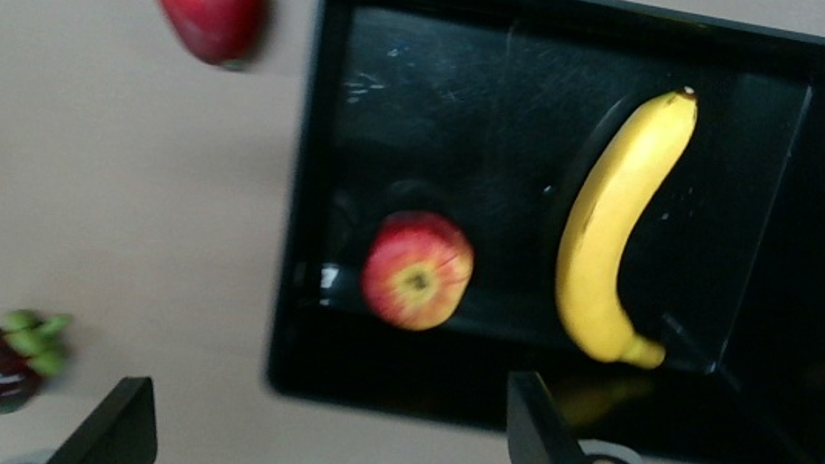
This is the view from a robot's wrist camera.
Q: teleop check: sideways distance from claw to the green cap @ (x=30, y=342) in centimeters?
A: left 22.6
Q: How far into the scene is the green cap @ (x=30, y=342), counting from the camera in centimeters? Digits only.
A: 41.0
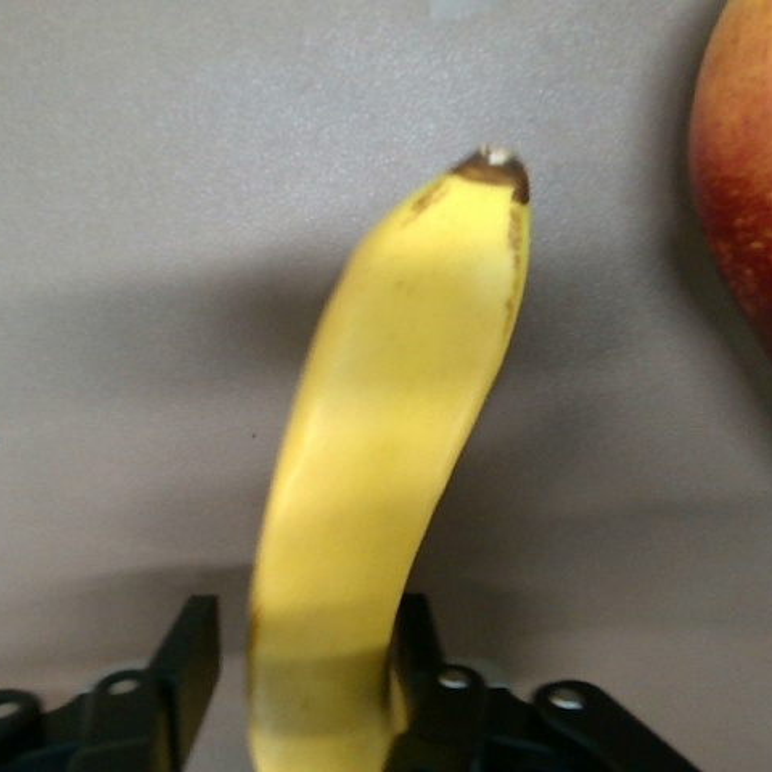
Q: teleop check: sideways distance from claw to the banana @ (x=383, y=467) in centimeters?
A: right 1.7
Q: How far into the scene is the banana @ (x=383, y=467), counting from the camera in centimeters? Digits only.
A: 12.3
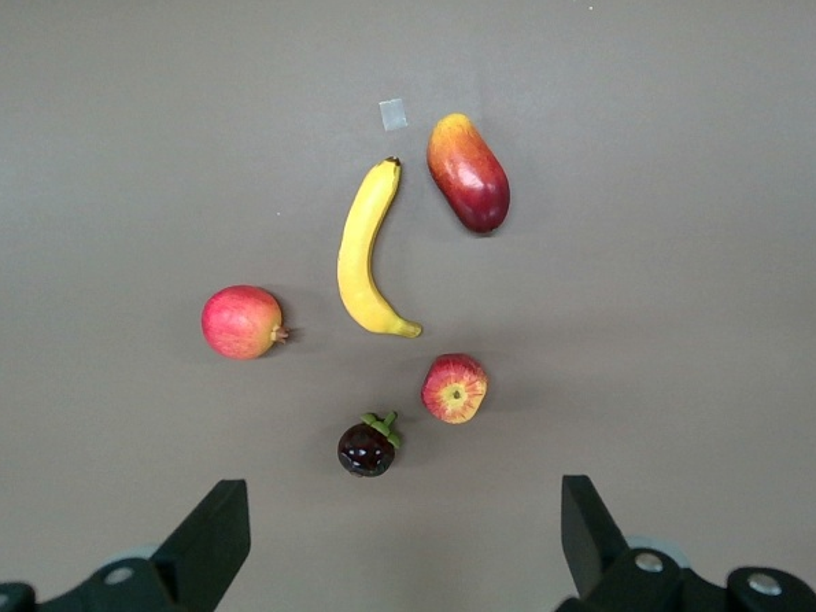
Q: teleop check: sideways distance from claw to the fruits @ (x=365, y=452) in centimeters?
A: left 7.1
Q: How far into the scene is the apple @ (x=456, y=389), counting from the camera in centimeters? Digits only.
A: 53.6
